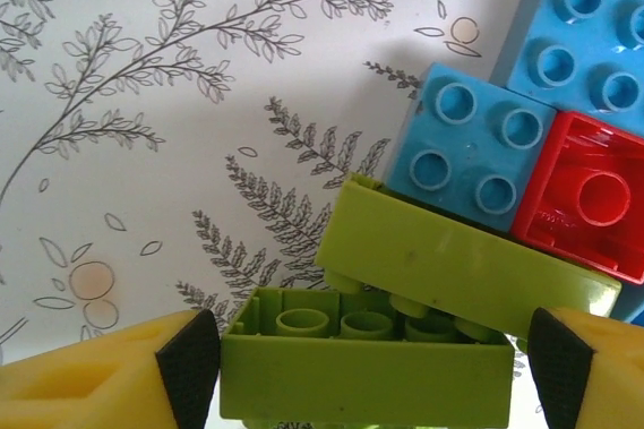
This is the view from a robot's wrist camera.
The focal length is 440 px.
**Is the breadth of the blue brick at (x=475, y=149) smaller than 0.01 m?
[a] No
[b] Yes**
a

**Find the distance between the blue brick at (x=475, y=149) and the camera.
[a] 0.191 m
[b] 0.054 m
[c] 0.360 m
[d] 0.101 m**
d

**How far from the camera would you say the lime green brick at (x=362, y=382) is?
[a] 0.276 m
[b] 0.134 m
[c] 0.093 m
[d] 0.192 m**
c

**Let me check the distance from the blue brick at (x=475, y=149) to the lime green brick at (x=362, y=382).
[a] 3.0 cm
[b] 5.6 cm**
b

